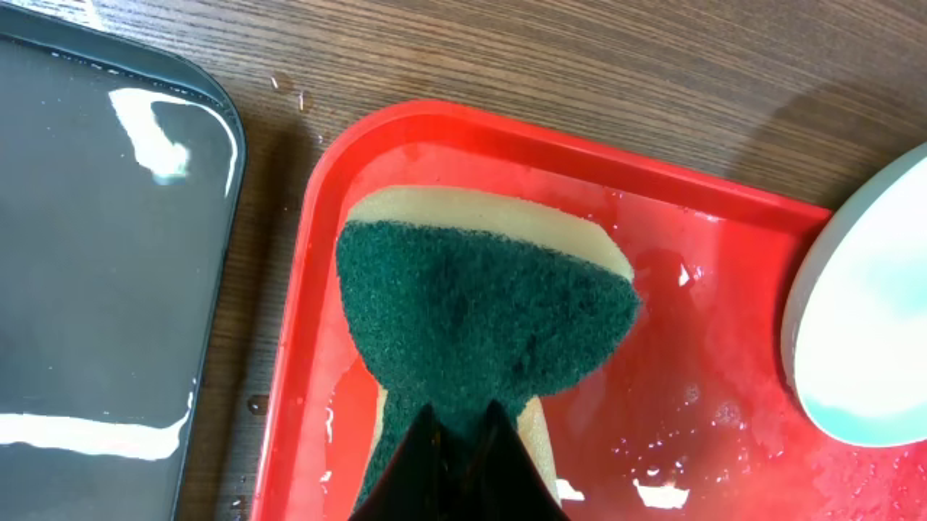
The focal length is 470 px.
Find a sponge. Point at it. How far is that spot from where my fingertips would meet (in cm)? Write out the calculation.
Where the fingertips would meet: pixel (460, 428), depth: about 9.5 cm
Sponge: pixel (490, 301), depth: about 9.1 cm
Forward = object depth - fingertip depth = 9.1 - 9.5 = -0.4 cm
Right of the fingertips: about 0.6 cm
Down from the fingertips: about -2.6 cm
Straight-line distance = sqrt(forward^2 + right^2 + down^2) = sqrt((-0.4)^2 + 0.6^2 + (-2.6)^2) = 2.7 cm
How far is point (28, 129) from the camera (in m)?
0.157
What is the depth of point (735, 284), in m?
0.242
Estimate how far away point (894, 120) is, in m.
0.246
